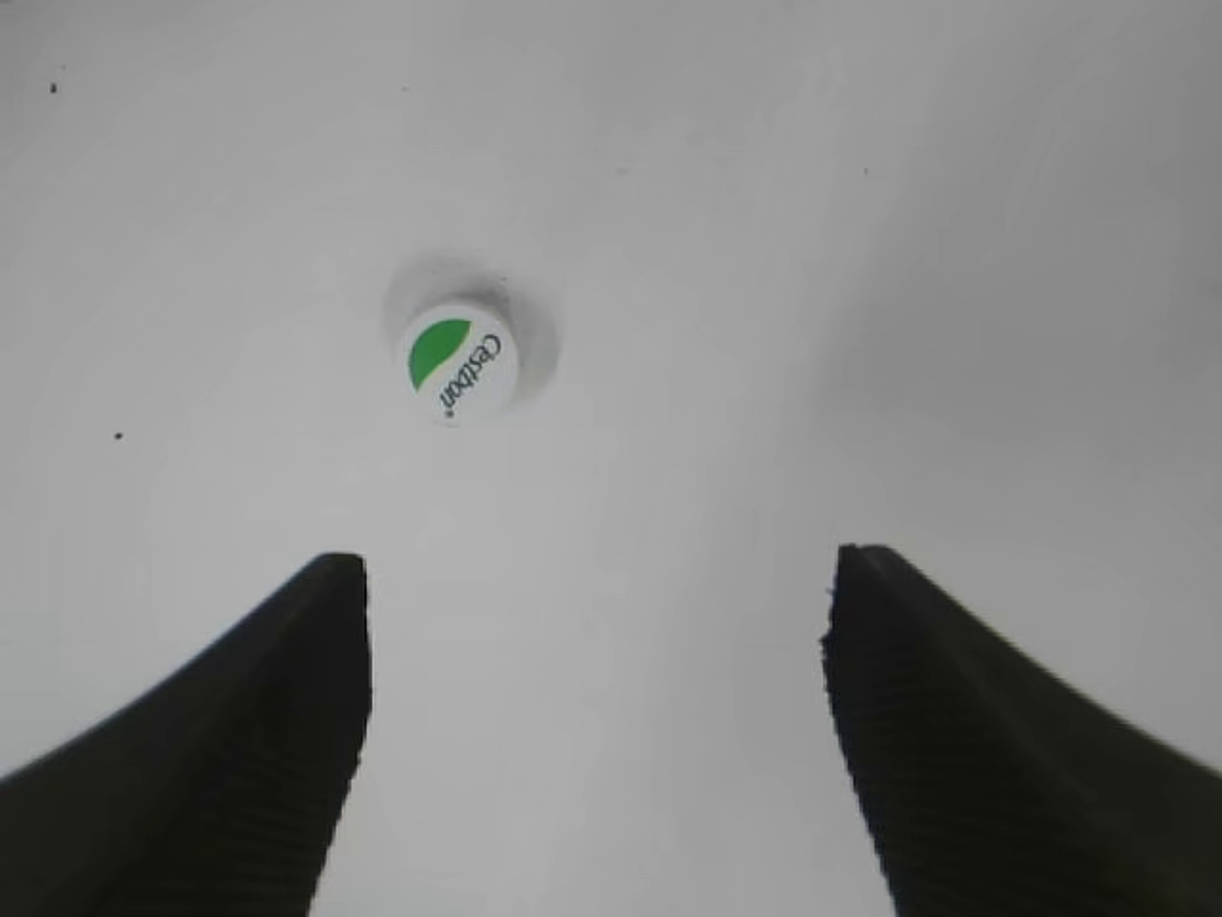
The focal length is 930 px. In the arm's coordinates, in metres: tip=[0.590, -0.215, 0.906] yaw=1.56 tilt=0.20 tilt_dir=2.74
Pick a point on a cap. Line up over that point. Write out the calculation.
Cap: at (461, 365)
Spot straight below the gripper: (559, 405)
Error right in the picture: about -0.024 m
Error up in the picture: about 0.013 m
Picture right, in the arm's axes = (cos(yaw), sin(yaw)) = (cos(1.56), sin(1.56)) = (0.011, 1.000)
Picture up, in the arm's axes = (-sin(yaw), cos(yaw)) = (-1.000, 0.011)
Move = error right * picture right + error up * picture up = -0.024 * (0.011, 1.000) + 0.013 * (-1.000, 0.011) = (-0.013, -0.024) m
Goal = tip + move = (0.590, -0.215) + (-0.013, -0.024) = (0.577, -0.239) m
Length of the move = sqrt((-0.013)^2 + (-0.024)^2) = 0.027 m
Lined up before moving (within 0.02 m)? 0.027 >= 0.02, so no
